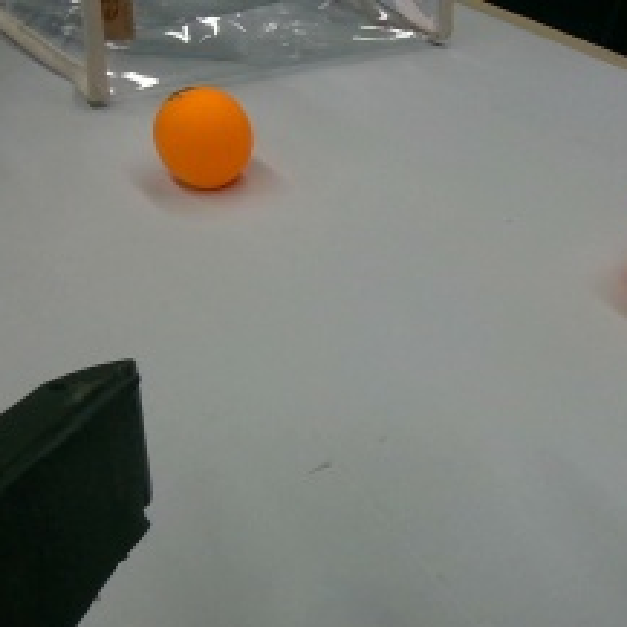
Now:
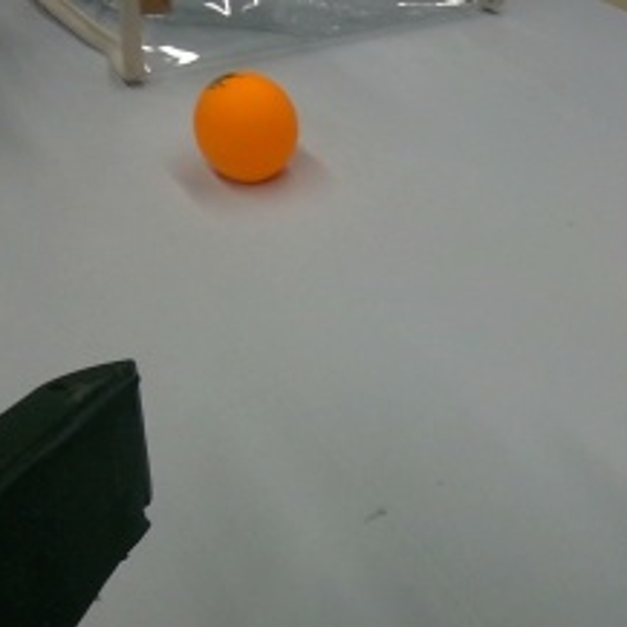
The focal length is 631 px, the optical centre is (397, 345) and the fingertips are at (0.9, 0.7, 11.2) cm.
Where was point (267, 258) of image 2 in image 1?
[224, 254]
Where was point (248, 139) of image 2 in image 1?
[205, 148]
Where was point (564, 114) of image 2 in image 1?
[504, 130]
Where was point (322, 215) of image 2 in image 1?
[276, 217]
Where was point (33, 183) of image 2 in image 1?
out of view
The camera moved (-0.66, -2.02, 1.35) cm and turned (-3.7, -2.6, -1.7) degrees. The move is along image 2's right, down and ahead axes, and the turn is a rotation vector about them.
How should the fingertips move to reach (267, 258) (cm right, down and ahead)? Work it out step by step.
In image 1: (224, 254)
Lens distortion: small
With the camera's turn undone = (224, 254) rotated by (3.7, 2.6, 1.7) degrees = (256, 209)
Shift in y = 209 - 258 = -49 px
Pixels from centre = 209 - 345 = -136 px
Depth = (focal length * move down - pixels from centre * move ahead) / shift = (631 * (-2.02) - (-136) * 1.35) / (-49) = (-1274.62 - (-183.6)) / (-49) = -1091.02 / (-49) = 22.3 cm
Right of the camera = (x - centre x) * depth / focal length = (267 - 397) * 22.3 / 631 = -4.6 cm
Down from the camera = (y - centre y) * depth / focal length = (258 - 345) * 22.3 / 631 = -3.1 cm
From the fingertips = (right, down, depth) - fingertips = (-4.6, -3.1, 22.3) - (0.9, 0.7, 11.2) = (-5.5, -3.8, 11.1) cm
Would closing now pinch that exact spot? no
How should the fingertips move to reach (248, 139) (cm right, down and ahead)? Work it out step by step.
In image 1: (205, 148)
Lens distortion: small
With the camera's turn undone = (205, 148) rotated by (3.7, 2.6, 1.7) degrees = (238, 100)
Shift in y = 100 - 139 = -39 px
Pixels from centre = 100 - 345 = -245 px
Depth = (focal length * move down - pixels from centre * move ahead) / shift = (631 * (-2.02) - (-245) * 1.35) / (-39) = (-1274.62 - (-330.75)) / (-39) = -943.87 / (-39) = 24.2 cm
Right of the camera = (x - centre x) * depth / focal length = (248 - 397) * 24.2 / 631 = -5.7 cm
Down from the camera = (y - centre y) * depth / focal length = (139 - 345) * 24.2 / 631 = -7.9 cm
From the fingertips = (right, down, depth) - fingertips = (-5.7, -7.9, 24.2) - (0.9, 0.7, 11.2) = (-6.6, -8.6, 13.0) cm
Would closing now pinch that exact spot? no
